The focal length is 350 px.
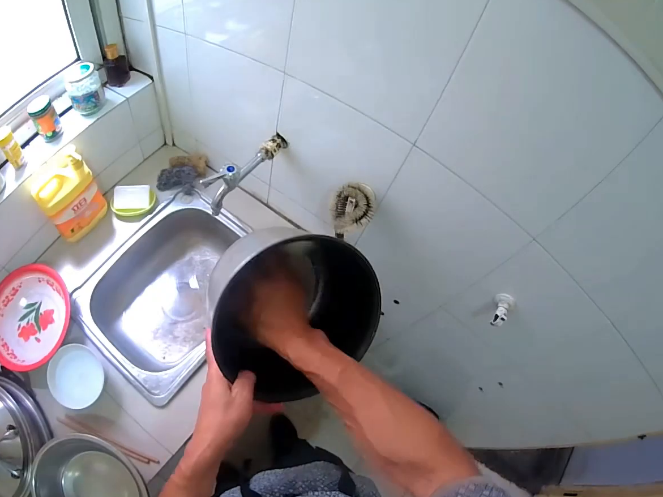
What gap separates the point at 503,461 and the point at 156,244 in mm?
1862

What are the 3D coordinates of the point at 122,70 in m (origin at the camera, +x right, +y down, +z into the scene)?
(-0.498, -0.463, 0.673)

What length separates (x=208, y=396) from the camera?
37.1 cm

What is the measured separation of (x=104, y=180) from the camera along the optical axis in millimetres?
753

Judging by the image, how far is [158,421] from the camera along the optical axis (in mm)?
587

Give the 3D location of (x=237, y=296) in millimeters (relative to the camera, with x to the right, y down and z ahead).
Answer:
(-118, 60, 422)

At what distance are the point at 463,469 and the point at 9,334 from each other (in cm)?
92.6

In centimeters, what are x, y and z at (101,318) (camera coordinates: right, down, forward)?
(-53.8, 16.3, 68.1)

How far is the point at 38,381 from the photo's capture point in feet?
1.72

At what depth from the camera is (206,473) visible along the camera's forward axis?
31.6 centimetres

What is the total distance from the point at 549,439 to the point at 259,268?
3.689 ft

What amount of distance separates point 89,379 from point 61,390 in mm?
67

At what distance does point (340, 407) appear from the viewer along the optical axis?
1.255 feet

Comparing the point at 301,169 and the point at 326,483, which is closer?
the point at 326,483

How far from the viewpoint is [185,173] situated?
82.5 centimetres

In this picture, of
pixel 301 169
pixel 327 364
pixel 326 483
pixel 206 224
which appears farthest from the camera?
pixel 206 224

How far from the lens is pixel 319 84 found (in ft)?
3.31

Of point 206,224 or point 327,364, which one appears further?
point 206,224

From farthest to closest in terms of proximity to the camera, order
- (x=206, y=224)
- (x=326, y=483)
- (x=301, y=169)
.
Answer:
(x=206, y=224), (x=301, y=169), (x=326, y=483)

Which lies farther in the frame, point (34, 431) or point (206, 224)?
point (206, 224)

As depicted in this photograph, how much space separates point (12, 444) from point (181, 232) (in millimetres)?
688

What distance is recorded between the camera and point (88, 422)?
1.766ft

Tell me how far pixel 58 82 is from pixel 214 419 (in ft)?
2.52
